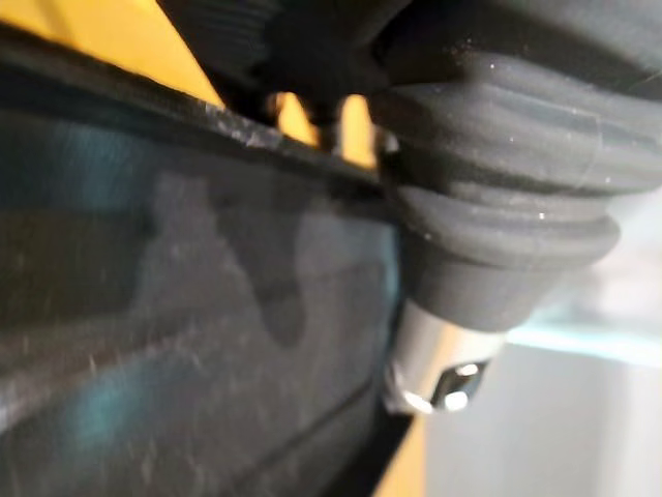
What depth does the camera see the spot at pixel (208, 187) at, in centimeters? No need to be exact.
Approx. 10 centimeters

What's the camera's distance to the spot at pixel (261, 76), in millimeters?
Approx. 78 millimeters

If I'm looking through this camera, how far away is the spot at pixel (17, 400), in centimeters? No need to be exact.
Approx. 8 centimeters

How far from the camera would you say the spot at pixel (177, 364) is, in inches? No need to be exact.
Approx. 4 inches

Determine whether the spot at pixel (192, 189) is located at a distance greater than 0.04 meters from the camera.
Yes

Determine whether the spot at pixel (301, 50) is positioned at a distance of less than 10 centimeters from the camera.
Yes

